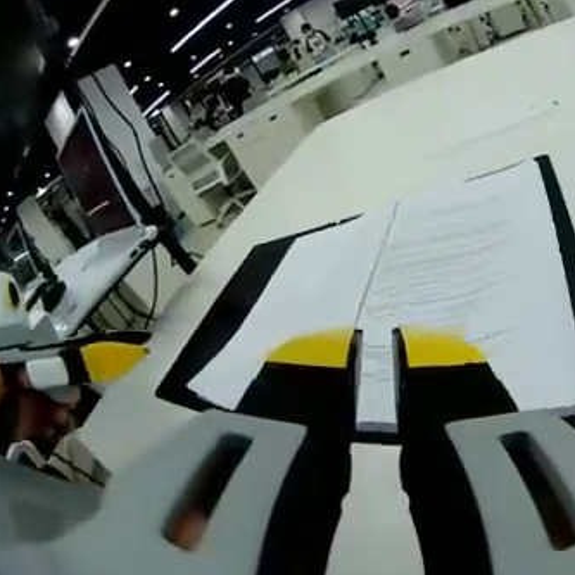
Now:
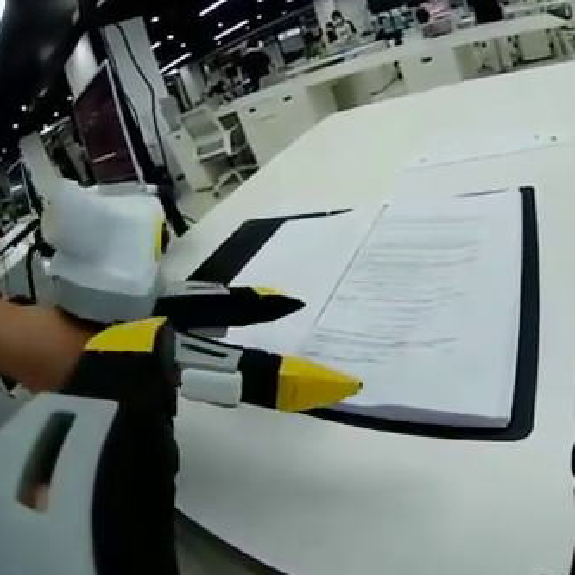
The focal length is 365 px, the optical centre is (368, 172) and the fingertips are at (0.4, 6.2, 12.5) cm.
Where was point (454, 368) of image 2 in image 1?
[515, 360]
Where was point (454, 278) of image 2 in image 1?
[490, 265]
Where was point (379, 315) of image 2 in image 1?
[418, 319]
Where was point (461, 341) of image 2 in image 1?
[515, 330]
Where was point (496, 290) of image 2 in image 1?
[537, 269]
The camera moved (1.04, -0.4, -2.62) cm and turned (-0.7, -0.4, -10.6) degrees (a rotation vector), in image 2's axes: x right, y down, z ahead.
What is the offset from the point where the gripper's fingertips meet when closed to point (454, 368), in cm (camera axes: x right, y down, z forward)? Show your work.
Same point in image 1: (515, 360)
Lens distortion: too large to triangulate
Estimated depth ≈ 22.8 cm
Right of the camera ≈ 6.2 cm
Down from the camera ≈ 13.9 cm
From the fingertips = (right, down, depth) - fingertips = (6.2, 13.9, 22.8) - (0.4, 6.2, 12.5) = (5.8, 7.7, 10.3) cm
Between the fingers? no
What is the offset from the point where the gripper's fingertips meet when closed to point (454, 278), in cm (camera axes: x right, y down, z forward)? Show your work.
Same point in image 1: (490, 265)
Lens distortion: small
With the camera's turn undone = (490, 265) rotated by (0.7, 0.4, 10.6) degrees = (474, 282)
Parallax in x = 474 - 454 = 20 px
Pixels from centre = 474 - 368 = 106 px
Depth = (focal length × move right - pixels from centre × move ahead) / parallax = (365 × 1.04 - 106 × (-2.62)) / 20 = (379.6 - (-277.72)) / 20 = 657.32 / 20 = 32.9 cm
Right of the camera ≈ 8.2 cm
Down from the camera ≈ 10.1 cm
From the fingertips = (right, down, depth) - fingertips = (8.2, 10.1, 32.9) - (0.4, 6.2, 12.5) = (7.8, 3.9, 20.4) cm
Between the fingers? no
